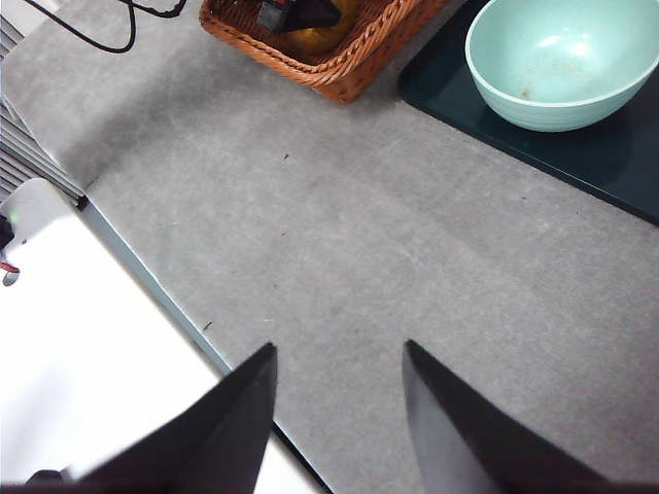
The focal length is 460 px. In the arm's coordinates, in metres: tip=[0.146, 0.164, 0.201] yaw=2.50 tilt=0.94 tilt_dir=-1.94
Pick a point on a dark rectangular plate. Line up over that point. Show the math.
Dark rectangular plate: at (608, 159)
Where the gripper would land: (442, 443)
Gap right in the picture ≈ 0.128 m
Gap up in the picture ≈ 0.172 m
Picture right, in the arm's axes = (cos(yaw), sin(yaw)) = (cos(2.50), sin(2.50)) = (-0.801, 0.598)
Picture up, in the arm's axes = (-sin(yaw), cos(yaw)) = (-0.598, -0.801)
Move = gap right × picture right + gap up × picture up = 0.128 × (-0.801, 0.598) + 0.172 × (-0.598, -0.801) = (-0.205, -0.061) m
Goal = tip + move = (0.146, 0.164) + (-0.205, -0.061) = (-0.059, 0.103) m
Distance to move = √((-0.205)² + (-0.061)²) = 0.214 m
Lined up before the move (within 0.02 m)? 0.214 ≥ 0.02, so no
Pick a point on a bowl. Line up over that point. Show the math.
Bowl: at (557, 64)
Where the gripper would land: (442, 443)
Gap right in the picture ≈ 0.114 m
Gap up in the picture ≈ 0.260 m
Picture right, in the arm's axes = (cos(yaw), sin(yaw)) = (cos(2.50), sin(2.50)) = (-0.801, 0.598)
Picture up, in the arm's axes = (-sin(yaw), cos(yaw)) = (-0.598, -0.801)
Move = gap right × picture right + gap up × picture up = 0.114 × (-0.801, 0.598) + 0.260 × (-0.598, -0.801) = (-0.247, -0.140) m
Goal = tip + move = (0.146, 0.164) + (-0.247, -0.140) = (-0.101, 0.024) m
Distance to move = √((-0.247)² + (-0.140)²) = 0.284 m
Lined up before the move (within 0.02 m)? 0.284 ≥ 0.02, so no
